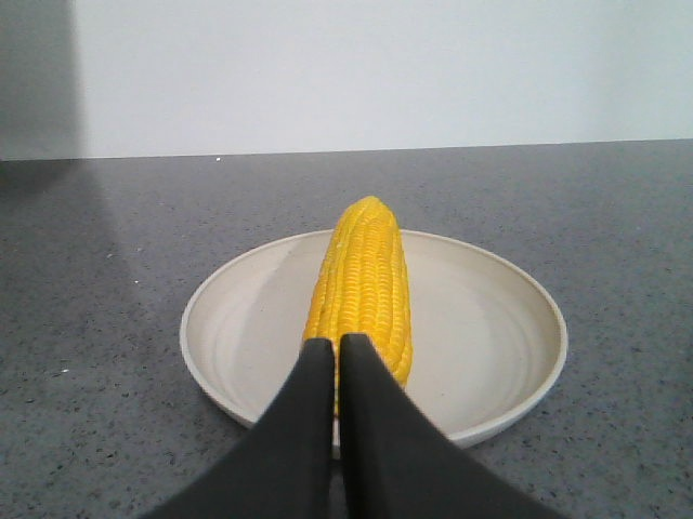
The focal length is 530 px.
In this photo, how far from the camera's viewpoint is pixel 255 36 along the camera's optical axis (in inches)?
23.30

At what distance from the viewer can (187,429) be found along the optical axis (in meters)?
0.242

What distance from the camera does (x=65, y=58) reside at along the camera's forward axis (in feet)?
1.940

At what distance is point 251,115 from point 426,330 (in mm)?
417

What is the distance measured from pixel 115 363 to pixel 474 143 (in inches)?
19.78

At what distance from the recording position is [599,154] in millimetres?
592

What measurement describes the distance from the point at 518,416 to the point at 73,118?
0.593 metres

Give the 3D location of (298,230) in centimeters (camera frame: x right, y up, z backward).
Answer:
(-2.7, 0.6, -43.3)

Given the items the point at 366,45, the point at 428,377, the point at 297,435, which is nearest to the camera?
the point at 297,435

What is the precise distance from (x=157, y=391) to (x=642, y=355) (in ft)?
0.809

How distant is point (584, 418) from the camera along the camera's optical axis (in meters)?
0.240

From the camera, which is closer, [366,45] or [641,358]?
[641,358]

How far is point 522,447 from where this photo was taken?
228 millimetres

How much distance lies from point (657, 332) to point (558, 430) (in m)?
0.108

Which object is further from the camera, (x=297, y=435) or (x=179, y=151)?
(x=179, y=151)

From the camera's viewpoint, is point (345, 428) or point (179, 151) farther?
point (179, 151)

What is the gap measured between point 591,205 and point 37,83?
1.926ft

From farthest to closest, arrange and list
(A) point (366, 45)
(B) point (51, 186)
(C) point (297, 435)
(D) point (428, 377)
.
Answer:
1. (A) point (366, 45)
2. (B) point (51, 186)
3. (D) point (428, 377)
4. (C) point (297, 435)

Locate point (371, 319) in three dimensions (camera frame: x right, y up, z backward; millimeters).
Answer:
(17, -34, -222)

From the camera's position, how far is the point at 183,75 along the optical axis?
0.607 metres

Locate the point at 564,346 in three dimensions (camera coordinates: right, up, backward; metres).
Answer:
(0.105, -0.049, -0.244)

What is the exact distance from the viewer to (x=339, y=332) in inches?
8.74

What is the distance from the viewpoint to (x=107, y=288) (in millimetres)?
353
